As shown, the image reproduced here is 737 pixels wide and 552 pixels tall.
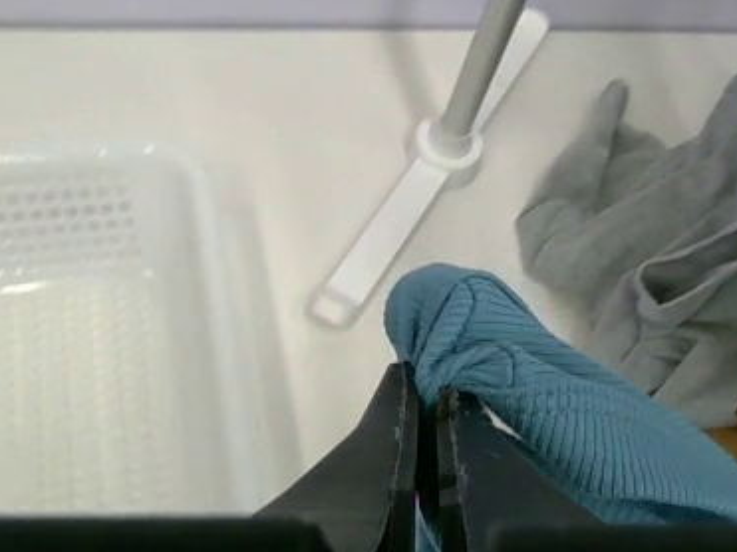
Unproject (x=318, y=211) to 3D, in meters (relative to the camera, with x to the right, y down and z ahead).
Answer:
(-0.037, -0.049, 0.601)

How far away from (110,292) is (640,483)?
48.3 cm

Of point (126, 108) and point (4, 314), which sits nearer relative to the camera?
point (4, 314)

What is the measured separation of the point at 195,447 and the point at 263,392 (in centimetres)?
5.7

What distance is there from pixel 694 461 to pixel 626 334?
1.423 ft

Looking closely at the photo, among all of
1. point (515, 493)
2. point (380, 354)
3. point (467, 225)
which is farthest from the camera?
point (467, 225)

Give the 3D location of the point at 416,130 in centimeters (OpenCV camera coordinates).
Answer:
(3.9, -11.6, 62.1)

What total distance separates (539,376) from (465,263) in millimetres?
471

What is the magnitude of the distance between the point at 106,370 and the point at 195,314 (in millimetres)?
77

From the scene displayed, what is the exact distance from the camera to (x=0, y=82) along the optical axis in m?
0.626

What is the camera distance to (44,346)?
1.708 feet

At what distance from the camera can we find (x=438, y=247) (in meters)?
0.598

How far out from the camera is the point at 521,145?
2.156ft

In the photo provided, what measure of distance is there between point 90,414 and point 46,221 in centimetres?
12.5

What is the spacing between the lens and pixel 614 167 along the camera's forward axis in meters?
0.624

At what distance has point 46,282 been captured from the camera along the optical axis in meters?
0.541

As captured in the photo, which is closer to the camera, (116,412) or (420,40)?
(116,412)

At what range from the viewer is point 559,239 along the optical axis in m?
0.581

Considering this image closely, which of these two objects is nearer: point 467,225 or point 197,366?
point 197,366

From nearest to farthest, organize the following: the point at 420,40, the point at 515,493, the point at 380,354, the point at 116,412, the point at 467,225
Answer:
the point at 515,493, the point at 116,412, the point at 380,354, the point at 467,225, the point at 420,40

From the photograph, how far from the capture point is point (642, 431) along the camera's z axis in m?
0.120

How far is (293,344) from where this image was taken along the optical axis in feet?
1.785

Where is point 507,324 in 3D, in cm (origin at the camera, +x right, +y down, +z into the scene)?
(2.4, 0.8, 13.2)
